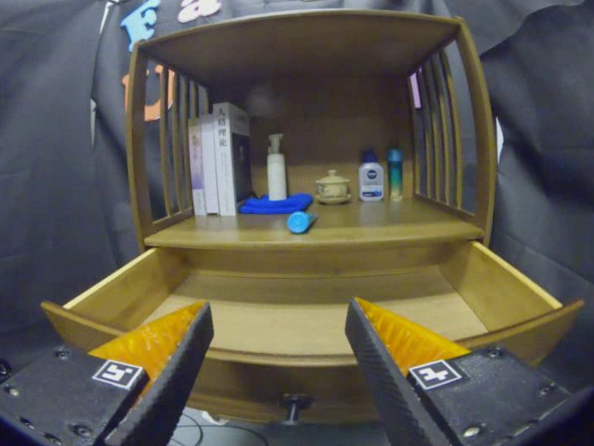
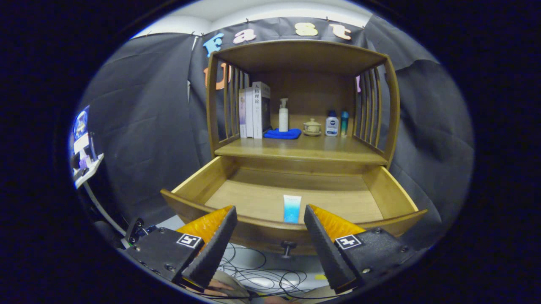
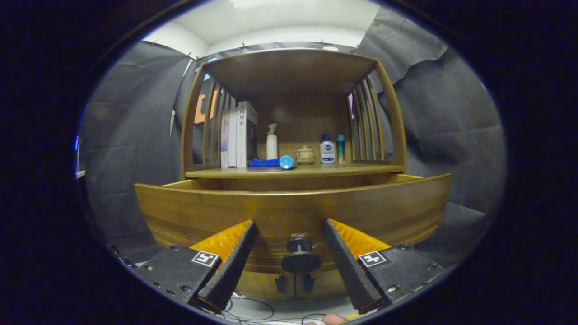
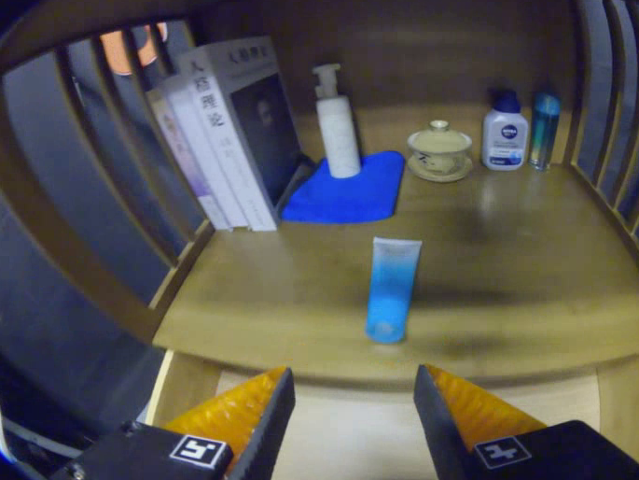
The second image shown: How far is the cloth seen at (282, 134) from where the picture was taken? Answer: Depth: 56.6 centimetres.
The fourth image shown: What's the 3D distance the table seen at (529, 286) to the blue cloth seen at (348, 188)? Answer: Close to 24.9 centimetres.
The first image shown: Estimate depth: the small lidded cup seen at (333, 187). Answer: Somewhere near 61.4 centimetres.
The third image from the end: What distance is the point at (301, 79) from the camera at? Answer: Estimated at 54.7 centimetres.
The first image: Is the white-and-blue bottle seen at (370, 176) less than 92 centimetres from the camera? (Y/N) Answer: Y
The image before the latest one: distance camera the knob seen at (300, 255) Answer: 9.7 centimetres or so.
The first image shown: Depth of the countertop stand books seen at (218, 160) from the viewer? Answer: About 53.3 centimetres from the camera.
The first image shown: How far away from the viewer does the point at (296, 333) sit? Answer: Roughly 32.9 centimetres from the viewpoint.
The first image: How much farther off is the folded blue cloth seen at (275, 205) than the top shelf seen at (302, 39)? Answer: Something like 19.6 centimetres.
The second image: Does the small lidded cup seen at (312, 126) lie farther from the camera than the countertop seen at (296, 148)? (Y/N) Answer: Y
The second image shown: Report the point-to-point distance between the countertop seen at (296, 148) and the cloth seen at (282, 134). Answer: It comes to 16.9 centimetres.
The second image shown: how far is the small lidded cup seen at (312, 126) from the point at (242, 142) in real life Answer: 30.8 centimetres or so.
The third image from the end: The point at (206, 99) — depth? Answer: The depth is 33.2 centimetres.
